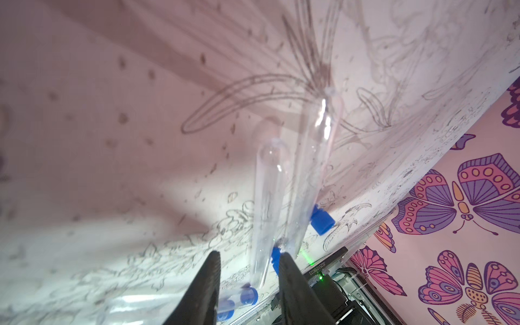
sideways and vertical correction to aim the gripper at the test tube at pixel (273, 156)?
1) 0.4 inches right, 2.0 inches up
2) 0.4 inches right, 2.0 inches down
1) 0.4 inches right, 2.0 inches up
How much further along its pointing direction must the tool tip go to reach the level of the test tube at pixel (273, 156)?
1) 1.1 inches
2) 2.4 inches
3) 0.5 inches
3) 0.5 inches
Quick one: is the blue stopper at pixel (322, 221) leftward of the tool tip?
1) No
2) Yes
1) No
Forward distance along the gripper's pointing direction, fingertips to the blue stopper at pixel (322, 221)?
1) 1.6 inches
2) 0.8 inches
1) 1.6 inches
